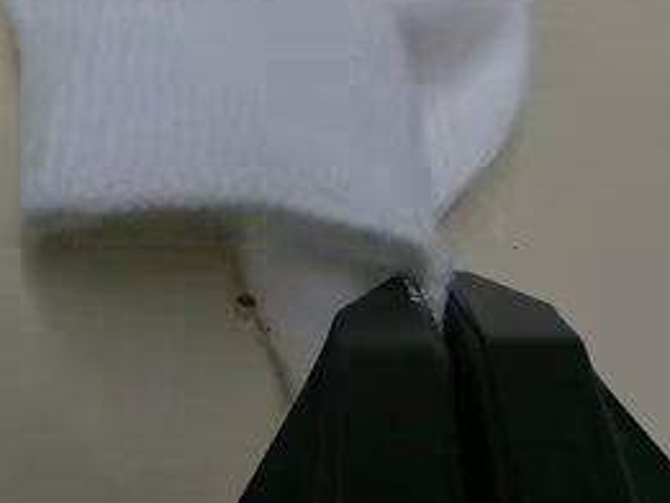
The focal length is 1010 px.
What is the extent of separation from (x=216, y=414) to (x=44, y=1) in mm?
48

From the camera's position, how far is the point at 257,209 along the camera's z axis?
0.11 meters

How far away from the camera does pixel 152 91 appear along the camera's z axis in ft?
0.35

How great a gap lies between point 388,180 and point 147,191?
0.03 m

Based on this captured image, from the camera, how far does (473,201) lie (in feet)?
0.43

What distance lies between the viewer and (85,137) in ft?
0.34

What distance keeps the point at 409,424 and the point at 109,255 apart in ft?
0.16

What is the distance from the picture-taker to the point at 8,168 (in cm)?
10.2

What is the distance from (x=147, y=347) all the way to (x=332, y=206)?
2.4 cm

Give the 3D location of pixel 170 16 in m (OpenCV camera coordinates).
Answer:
(-0.018, -0.026, 0.112)

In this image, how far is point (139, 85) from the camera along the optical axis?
0.353 feet

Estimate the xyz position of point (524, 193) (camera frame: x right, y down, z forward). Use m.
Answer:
(0.026, -0.008, 0.136)

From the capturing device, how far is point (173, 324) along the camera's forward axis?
106 millimetres

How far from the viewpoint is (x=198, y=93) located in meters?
0.11

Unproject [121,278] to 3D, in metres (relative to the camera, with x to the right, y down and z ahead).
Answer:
(-0.022, 0.003, 0.106)

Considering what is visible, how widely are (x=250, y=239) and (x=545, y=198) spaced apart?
48 millimetres

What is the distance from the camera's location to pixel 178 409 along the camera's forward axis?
0.10 metres
